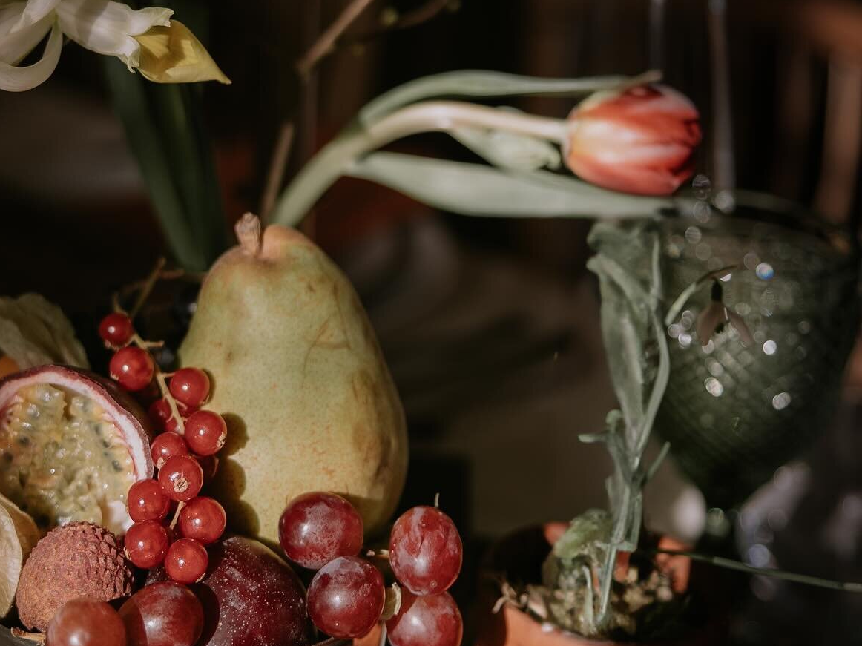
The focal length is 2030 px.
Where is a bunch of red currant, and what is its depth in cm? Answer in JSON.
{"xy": [170, 459], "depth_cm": 57.0}
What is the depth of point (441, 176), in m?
0.679
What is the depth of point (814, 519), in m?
0.849
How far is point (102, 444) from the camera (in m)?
0.587
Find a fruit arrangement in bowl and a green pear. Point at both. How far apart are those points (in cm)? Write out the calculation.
Fruit arrangement in bowl: at (150, 526), depth ~ 55.8 cm
Green pear: at (294, 383), depth ~ 60.2 cm
Offset in the image plane ~ 5.5 cm
Depth offset = 60.2 - 55.8 = 4.4 cm
Distance = sqrt(offset in the image plane**2 + depth offset**2) = sqrt(5.5**2 + 4.4**2) = 7.0 cm
